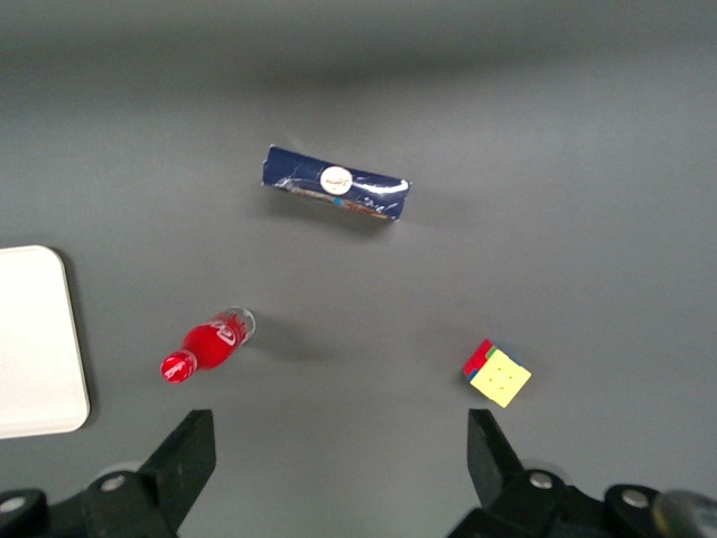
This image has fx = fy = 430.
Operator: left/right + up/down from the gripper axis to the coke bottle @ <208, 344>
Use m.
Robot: left by 0.163 m and down by 0.070 m
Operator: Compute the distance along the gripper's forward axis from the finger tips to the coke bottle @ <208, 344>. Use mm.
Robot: 312 mm
